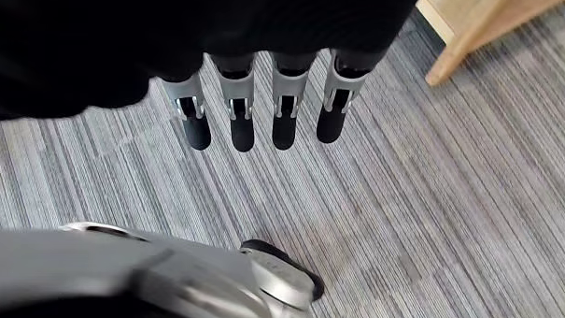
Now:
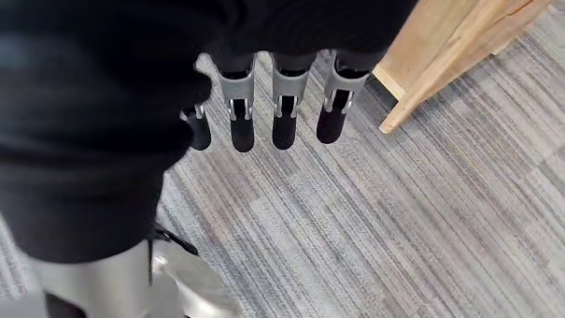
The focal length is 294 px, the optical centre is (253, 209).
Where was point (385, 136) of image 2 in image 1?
[430, 87]
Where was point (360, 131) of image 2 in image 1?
[402, 80]
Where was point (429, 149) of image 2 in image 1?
[480, 105]
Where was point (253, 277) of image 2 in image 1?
[270, 219]
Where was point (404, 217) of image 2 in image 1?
[437, 177]
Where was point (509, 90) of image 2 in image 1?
out of view
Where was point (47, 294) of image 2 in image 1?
moved
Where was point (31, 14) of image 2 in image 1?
on the gripper
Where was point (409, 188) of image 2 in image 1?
[448, 147]
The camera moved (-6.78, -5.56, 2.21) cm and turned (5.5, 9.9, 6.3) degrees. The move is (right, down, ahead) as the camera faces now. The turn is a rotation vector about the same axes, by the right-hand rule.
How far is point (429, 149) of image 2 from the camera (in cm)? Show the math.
Same point in image 1: (480, 105)
Lens distortion: small
Corrected for the turn = (480, 105) rotated by (-5.5, -9.9, -6.3) degrees = (394, 126)
Shift in x = 394 - 429 = -35 px
Pixels from centre = 394 - 253 = 141 px
Depth = (focal length × move right - pixels from centre × move ahead) / shift = (294 × (-6.78) - 141 × 2.21) / (-35) = (-1993.32 - 311.61) / (-35) = -2304.93 / (-35) = 65.9 cm
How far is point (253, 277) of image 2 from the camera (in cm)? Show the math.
Same point in image 1: (270, 219)
Lens distortion: small
Corrected for the turn = (270, 219) rotated by (-5.5, -9.9, -6.3) degrees = (222, 248)
Shift in x = 222 - 253 = -31 px
Pixels from centre = 222 - 253 = -31 px
Depth = (focal length × move right - pixels from centre × move ahead) / shift = (294 × (-6.78) - (-31) × 2.21) / (-31) = (-1993.32 - (-68.51)) / (-31) = -1924.81 / (-31) = 62.1 cm
